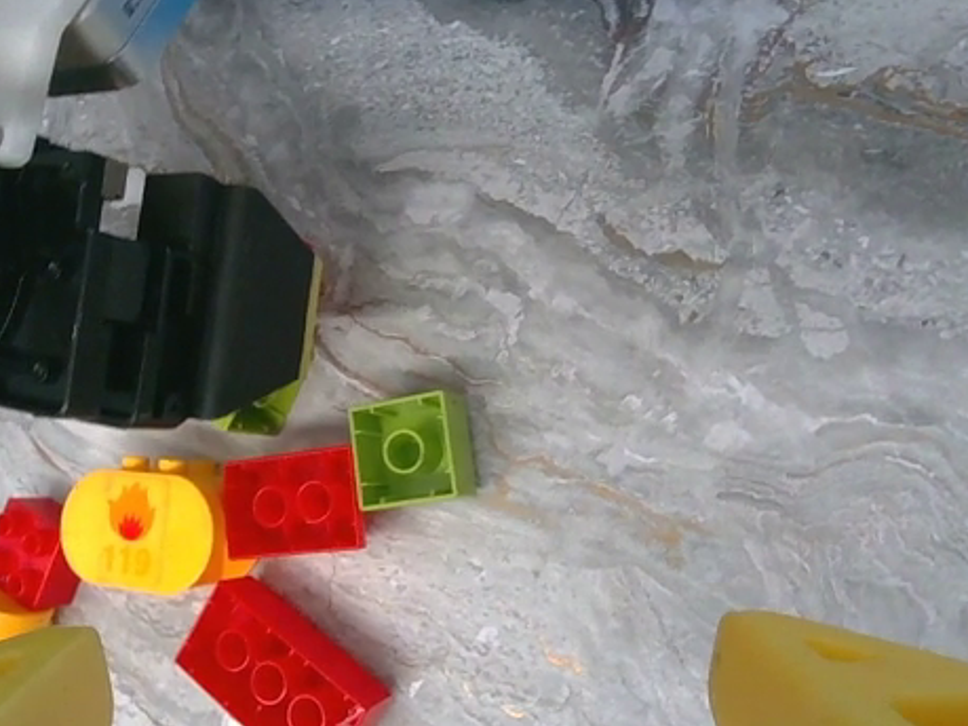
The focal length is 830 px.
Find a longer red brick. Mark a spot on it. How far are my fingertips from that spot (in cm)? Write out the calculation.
Where the fingertips would meet: at (408, 659), depth ≈ 9.3 cm
Longer red brick: at (283, 678), depth ≈ 25.2 cm
Ahead = object depth - fingertip depth = 25.2 - 9.3 = 15.9 cm
Right of the fingertips ≈ -3.7 cm
Down from the fingertips ≈ 6.6 cm
Straight-line distance = sqrt(ahead^2 + right^2 + down^2) = sqrt(15.9^2 + (-3.7)^2 + 6.6^2) = 17.6 cm
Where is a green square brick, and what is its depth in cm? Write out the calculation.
Pixel: (405, 448)
Opposite edges: (355, 459), (471, 439)
Span in pixels = sqrt((471 - 355)^2 + (459 - 439)^2) = 118 px
Real span ≈ 3.6 cm
Depth = focal length * real span / span in pixels = 830 * 3.6 / 118 = 25.3 cm
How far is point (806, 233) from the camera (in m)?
0.232
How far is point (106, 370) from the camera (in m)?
0.188
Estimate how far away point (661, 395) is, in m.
0.241
